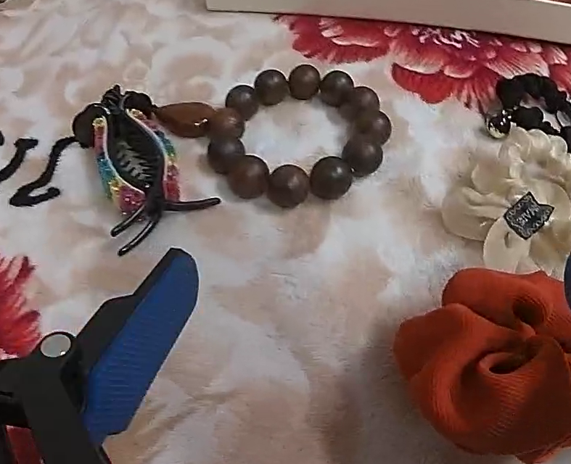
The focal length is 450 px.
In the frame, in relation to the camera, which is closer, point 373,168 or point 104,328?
point 104,328

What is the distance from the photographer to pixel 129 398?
0.08m

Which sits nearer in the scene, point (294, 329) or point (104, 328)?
point (104, 328)

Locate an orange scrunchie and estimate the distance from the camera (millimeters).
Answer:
[488,362], 99 millimeters

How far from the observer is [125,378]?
0.275 feet

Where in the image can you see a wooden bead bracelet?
(300,133)

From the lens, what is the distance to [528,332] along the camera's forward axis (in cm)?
10.7

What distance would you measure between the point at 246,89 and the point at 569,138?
17.9cm

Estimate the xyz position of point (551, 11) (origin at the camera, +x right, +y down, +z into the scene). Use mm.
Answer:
(190, -154, 252)

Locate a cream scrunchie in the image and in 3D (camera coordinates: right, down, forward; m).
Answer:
(539,202), at (0.106, -0.009, 0.168)

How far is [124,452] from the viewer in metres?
0.13

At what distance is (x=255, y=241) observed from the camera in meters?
0.19

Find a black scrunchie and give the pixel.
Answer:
(546, 115)

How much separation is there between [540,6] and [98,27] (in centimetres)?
34.0

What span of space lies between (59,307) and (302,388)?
103mm

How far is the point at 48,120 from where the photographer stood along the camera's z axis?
0.24 meters

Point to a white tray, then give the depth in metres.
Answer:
[416, 6], 0.275 metres

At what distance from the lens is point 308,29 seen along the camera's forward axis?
29.2 cm

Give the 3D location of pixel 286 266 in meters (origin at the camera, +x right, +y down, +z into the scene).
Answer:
(0.000, 0.014, 0.183)

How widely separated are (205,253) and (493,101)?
7.17 inches

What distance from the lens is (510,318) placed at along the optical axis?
0.374ft

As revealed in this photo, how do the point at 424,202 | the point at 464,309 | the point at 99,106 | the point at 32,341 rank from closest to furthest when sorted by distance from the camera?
the point at 464,309
the point at 32,341
the point at 424,202
the point at 99,106
